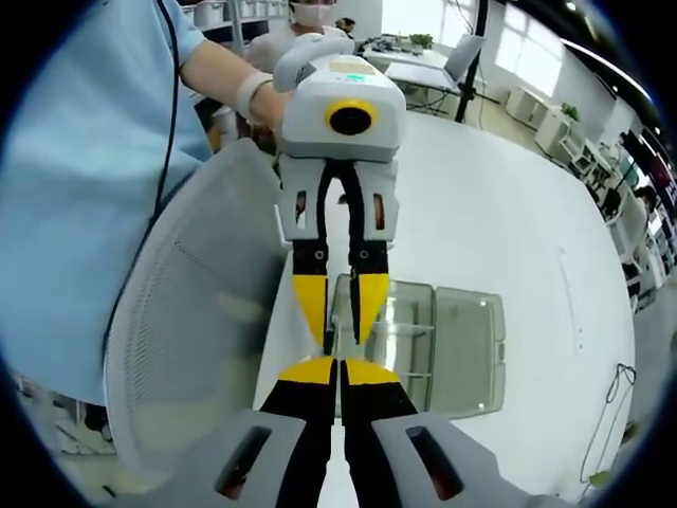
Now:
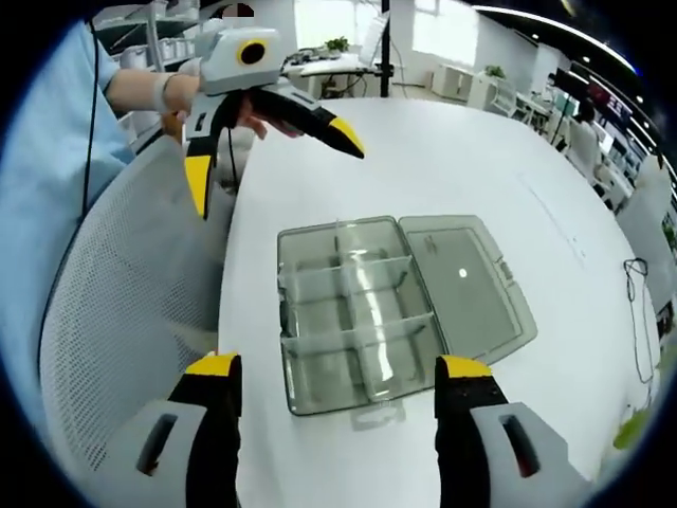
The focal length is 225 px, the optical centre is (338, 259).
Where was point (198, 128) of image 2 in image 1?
moved
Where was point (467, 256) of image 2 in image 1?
[479, 329]
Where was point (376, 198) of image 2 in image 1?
[425, 249]
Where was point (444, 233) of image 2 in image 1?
[468, 306]
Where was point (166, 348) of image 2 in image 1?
[219, 335]
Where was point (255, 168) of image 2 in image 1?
hidden
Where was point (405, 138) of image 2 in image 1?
[469, 183]
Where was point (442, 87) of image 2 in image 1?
[516, 109]
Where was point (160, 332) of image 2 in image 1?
[216, 322]
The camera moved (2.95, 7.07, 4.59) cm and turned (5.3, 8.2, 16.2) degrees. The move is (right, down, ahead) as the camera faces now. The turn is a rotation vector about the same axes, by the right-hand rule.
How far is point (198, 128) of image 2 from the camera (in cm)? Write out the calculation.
In image 1: it moved, so can't triangulate
Estimated depth ≈ 13.4 cm
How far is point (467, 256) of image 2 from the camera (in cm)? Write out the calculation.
In image 1: (479, 329)
Lens distortion: too large to triangulate
Estimated depth ≈ 21.4 cm
